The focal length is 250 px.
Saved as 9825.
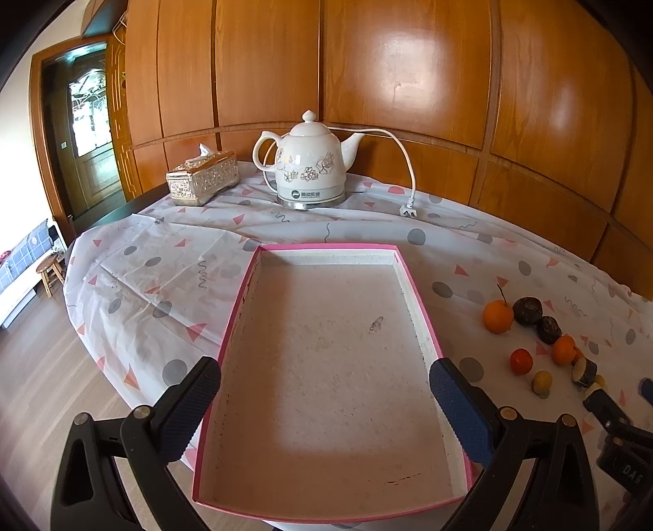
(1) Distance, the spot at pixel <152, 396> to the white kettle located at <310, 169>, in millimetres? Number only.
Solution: 431
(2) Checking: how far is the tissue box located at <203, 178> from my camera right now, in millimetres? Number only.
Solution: 502
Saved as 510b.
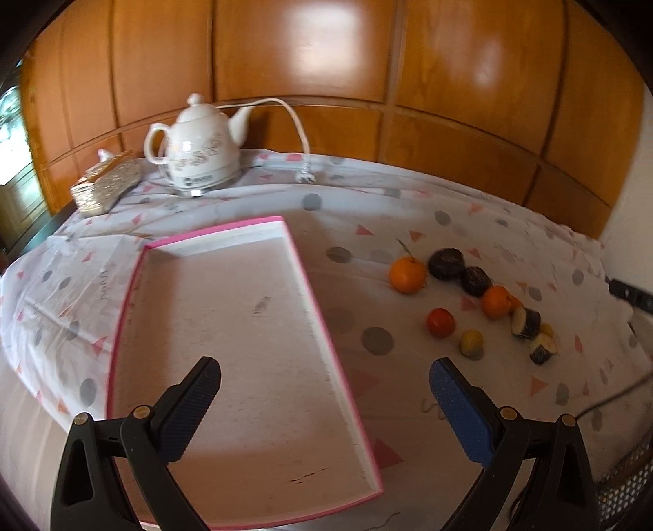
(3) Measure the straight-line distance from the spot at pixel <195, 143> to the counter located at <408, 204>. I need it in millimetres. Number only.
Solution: 382
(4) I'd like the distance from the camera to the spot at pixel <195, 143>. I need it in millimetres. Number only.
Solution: 343
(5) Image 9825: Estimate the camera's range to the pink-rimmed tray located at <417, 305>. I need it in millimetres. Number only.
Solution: 246
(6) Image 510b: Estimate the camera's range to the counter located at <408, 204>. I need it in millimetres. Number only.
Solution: 384
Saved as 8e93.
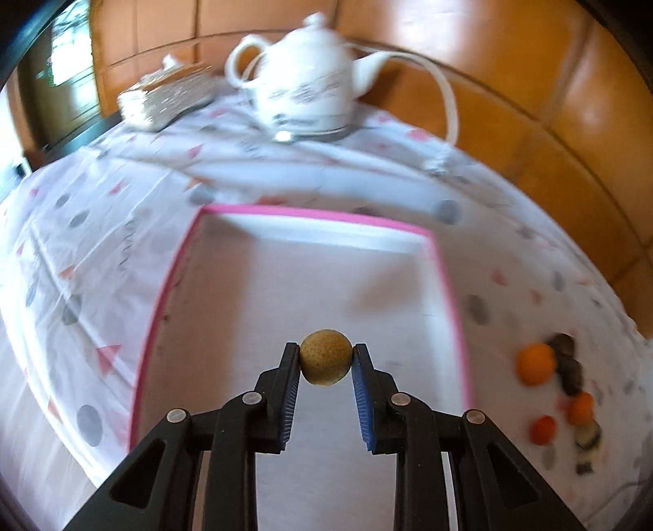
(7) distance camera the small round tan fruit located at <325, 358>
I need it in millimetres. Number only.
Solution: 106
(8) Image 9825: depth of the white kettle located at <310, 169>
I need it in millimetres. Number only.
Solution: 430
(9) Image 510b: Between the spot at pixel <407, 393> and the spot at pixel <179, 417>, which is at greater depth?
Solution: spot at pixel <407, 393>
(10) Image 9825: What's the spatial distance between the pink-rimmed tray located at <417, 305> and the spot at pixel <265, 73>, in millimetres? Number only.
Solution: 666
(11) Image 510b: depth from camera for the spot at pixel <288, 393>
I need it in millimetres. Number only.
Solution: 178
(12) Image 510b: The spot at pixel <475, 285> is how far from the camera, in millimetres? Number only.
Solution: 264
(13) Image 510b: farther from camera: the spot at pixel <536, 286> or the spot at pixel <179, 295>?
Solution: spot at pixel <536, 286>
